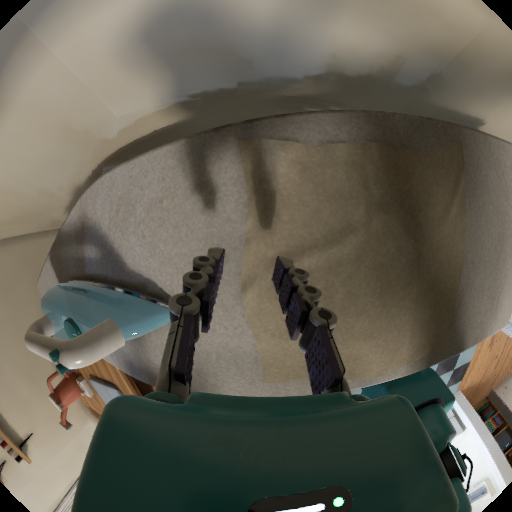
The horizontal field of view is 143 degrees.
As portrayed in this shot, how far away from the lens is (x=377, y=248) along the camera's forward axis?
0.20m

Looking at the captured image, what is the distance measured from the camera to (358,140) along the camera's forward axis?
175 millimetres

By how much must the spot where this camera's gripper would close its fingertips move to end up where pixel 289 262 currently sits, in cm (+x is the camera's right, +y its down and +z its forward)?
(3.0, -1.0, 0.6)

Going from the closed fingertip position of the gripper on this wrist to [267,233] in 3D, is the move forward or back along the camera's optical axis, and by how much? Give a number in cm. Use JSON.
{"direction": "forward", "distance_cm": 5.9}

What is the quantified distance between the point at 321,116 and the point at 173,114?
0.664ft

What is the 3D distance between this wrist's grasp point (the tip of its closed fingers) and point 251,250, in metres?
0.07

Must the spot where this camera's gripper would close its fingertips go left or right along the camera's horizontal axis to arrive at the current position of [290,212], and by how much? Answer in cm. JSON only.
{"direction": "right", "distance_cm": 3.9}

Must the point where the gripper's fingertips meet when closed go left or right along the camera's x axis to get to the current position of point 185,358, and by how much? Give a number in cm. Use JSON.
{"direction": "left", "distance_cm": 1.9}

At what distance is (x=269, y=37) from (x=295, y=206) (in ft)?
0.58

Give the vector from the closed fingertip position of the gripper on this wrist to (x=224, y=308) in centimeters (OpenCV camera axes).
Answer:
(-3.2, 4.7, 8.4)

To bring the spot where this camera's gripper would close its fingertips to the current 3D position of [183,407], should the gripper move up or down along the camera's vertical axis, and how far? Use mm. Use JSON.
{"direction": "down", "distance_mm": 19}

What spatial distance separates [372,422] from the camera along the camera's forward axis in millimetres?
32

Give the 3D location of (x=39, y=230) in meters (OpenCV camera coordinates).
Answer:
(-1.045, -0.123, 0.589)

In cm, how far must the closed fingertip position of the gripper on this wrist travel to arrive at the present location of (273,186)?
9.9

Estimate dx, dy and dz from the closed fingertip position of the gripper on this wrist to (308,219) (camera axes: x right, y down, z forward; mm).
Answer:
(57, -51, 51)

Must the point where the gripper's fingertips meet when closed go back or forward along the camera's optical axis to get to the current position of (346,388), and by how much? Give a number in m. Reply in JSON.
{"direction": "back", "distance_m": 0.086}

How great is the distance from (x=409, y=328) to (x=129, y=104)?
0.46 meters

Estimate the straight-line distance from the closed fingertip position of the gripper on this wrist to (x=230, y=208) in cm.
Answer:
9.0

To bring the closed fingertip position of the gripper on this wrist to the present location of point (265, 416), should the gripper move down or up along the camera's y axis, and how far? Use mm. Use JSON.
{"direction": "down", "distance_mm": 21}

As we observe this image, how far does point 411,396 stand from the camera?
33.3 cm
